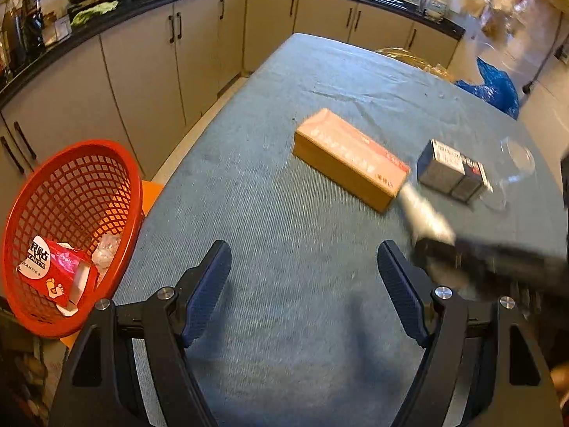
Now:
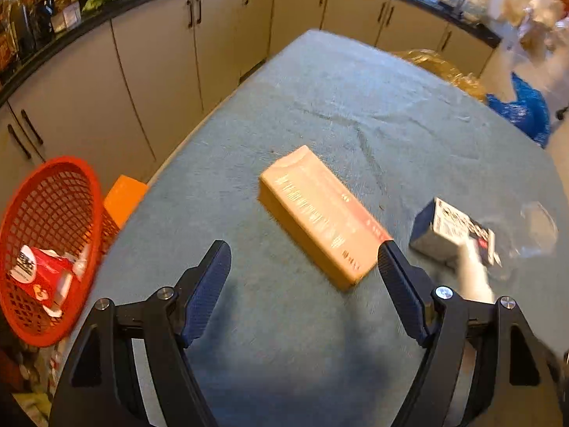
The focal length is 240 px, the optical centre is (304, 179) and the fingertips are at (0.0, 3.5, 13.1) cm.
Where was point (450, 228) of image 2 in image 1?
[447, 158]
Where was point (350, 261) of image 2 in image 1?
[384, 181]
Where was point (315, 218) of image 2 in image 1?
[349, 154]
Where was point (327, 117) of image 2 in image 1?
[329, 95]
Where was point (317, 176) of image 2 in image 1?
[341, 128]
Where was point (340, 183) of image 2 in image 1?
[359, 132]
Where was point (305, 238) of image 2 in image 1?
[343, 169]
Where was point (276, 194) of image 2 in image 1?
[313, 141]
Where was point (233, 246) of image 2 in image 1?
[278, 189]
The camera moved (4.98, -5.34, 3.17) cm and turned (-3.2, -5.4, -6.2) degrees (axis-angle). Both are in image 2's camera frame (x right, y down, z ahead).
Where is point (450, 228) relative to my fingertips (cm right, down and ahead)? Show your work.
Same point in image 1: (447, 158)
Lens distortion: too large to triangulate
Depth ~ 16.1 cm
Right of the camera ~ 11.4 cm
Down from the camera ~ 3.8 cm
From the fingertips = (right, down, depth) - fingertips = (11.4, 3.8, 16.1) - (0.0, 3.5, 13.1) = (11.4, 0.3, 3.0) cm
Would closing now pinch that exact spot? no
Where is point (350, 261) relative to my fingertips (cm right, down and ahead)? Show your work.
Same point in image 1: (384, 181)
Lens distortion: small
Corrected for the turn = (384, 181) rotated by (3.2, 5.4, 6.2) degrees = (410, 178)
Shift in y = 178 - 261 = -83 px
Pixels from centre = 178 - 179 = -1 px
Depth = (focal length * move down - pixels from centre * move ahead) / shift = (240 * (-5.34) - (-1) * 3.17) / (-83) = (-1281.6 - (-3.17)) / (-83) = -1278.43 / (-83) = 15.4 cm
Right of the camera ~ 3.1 cm
Down from the camera ~ 5.5 cm
From the fingertips = (right, down, depth) - fingertips = (3.1, 5.5, 15.4) - (0.0, 3.5, 13.1) = (3.1, 2.0, 2.3) cm
Would closing now pinch that exact spot? no
